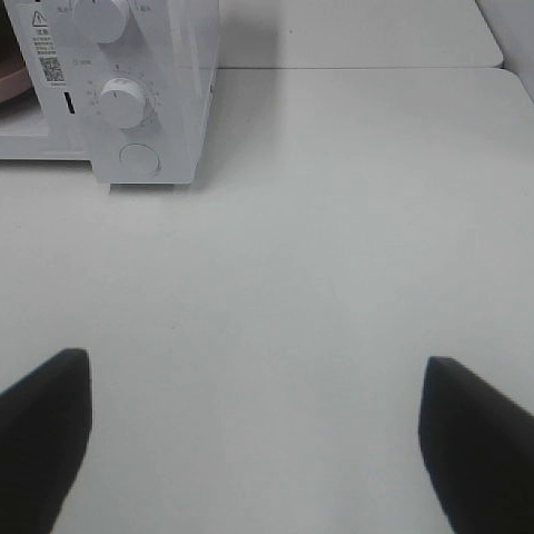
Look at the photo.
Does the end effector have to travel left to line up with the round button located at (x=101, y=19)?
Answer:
Yes.
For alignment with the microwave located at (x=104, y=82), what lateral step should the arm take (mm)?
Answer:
122 left
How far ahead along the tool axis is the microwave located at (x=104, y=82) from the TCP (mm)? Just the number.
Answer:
370
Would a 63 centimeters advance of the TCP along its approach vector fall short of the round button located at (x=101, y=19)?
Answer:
No.
